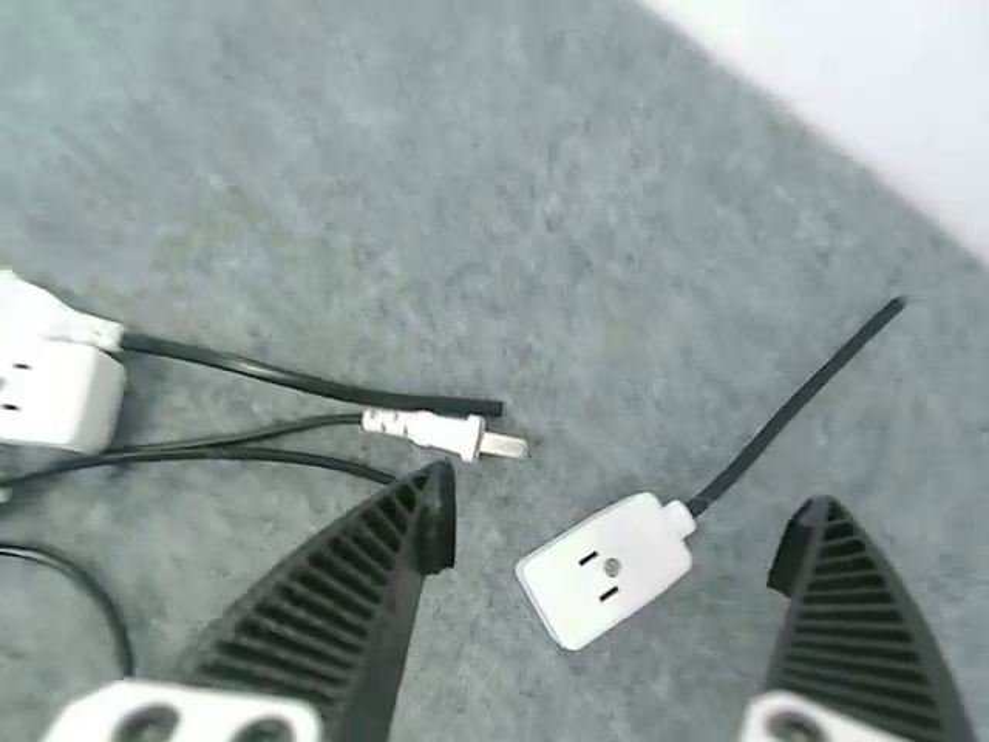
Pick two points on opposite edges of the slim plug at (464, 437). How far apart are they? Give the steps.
True span ≈ 5.4 cm
Edge pixels: (368, 431), (526, 442)
Span in pixels = √((526 − 368)² + (442 − 431)²) = 158 px
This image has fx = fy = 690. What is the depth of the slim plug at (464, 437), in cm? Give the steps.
Depth = focal length × true span / span in pixels = 690 × 5.4 / 158 = 23.6 cm
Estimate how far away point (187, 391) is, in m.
0.227
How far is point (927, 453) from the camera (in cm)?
26.0
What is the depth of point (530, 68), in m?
0.274
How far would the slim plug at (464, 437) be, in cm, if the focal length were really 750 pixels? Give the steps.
Depth = focal length × true span / span in pixels = 750 × 5.4 / 158 = 25.6 cm
